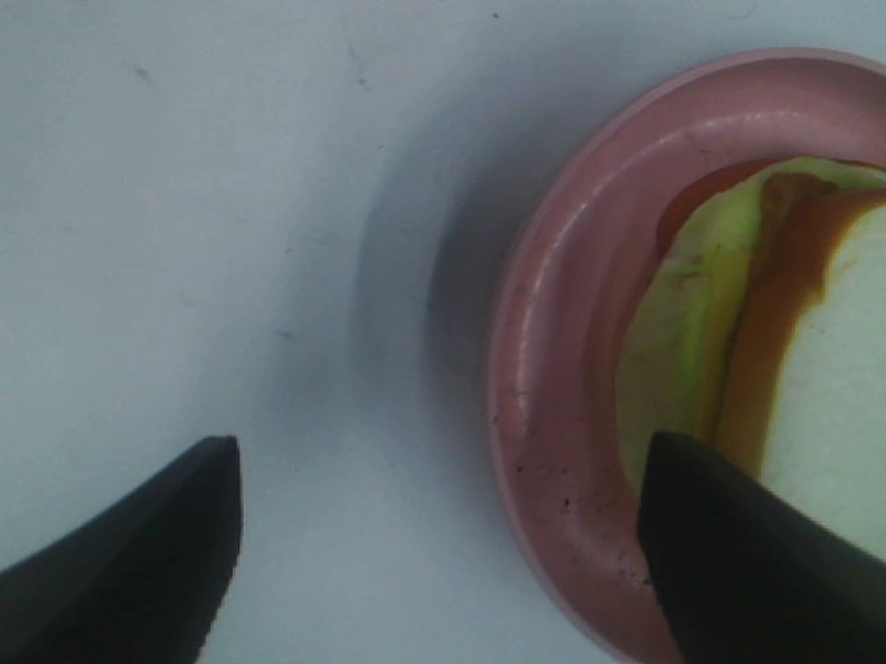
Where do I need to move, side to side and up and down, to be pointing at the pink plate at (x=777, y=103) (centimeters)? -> 11.0 cm right; 5.3 cm up
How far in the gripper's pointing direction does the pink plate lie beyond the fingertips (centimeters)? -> 12.8 cm
